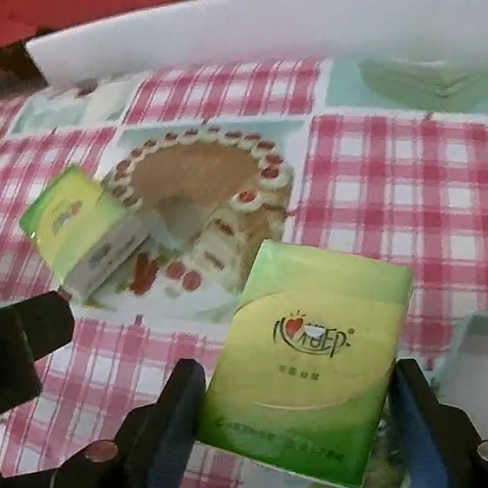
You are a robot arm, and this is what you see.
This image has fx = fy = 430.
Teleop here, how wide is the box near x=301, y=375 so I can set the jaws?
44 millimeters
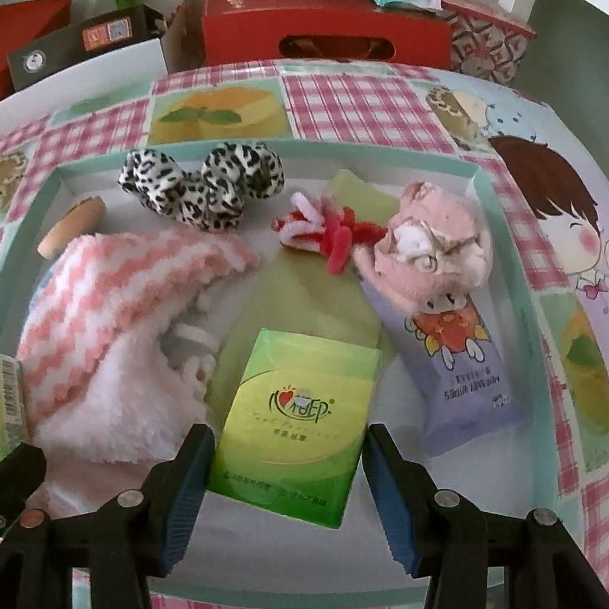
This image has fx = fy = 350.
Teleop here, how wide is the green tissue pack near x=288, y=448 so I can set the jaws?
43 millimeters
